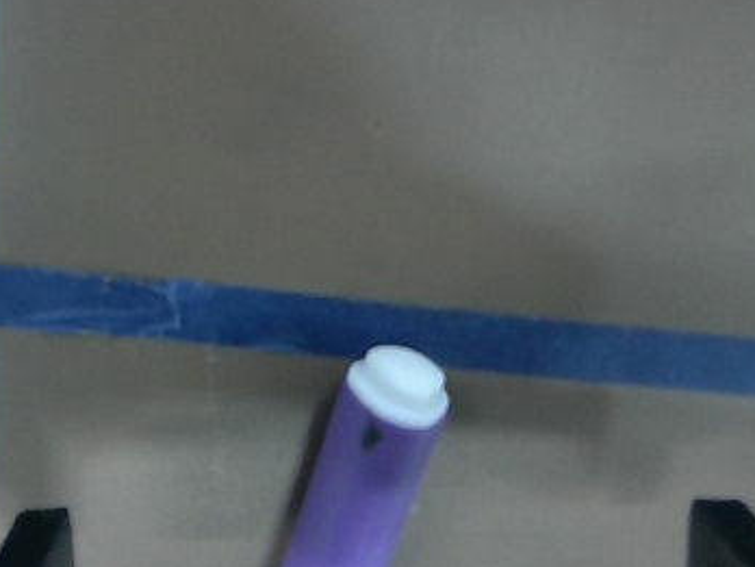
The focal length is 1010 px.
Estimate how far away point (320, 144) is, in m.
0.14
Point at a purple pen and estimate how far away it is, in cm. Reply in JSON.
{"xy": [389, 409], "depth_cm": 14.2}
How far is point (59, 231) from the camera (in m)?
0.14
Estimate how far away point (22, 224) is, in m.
0.14
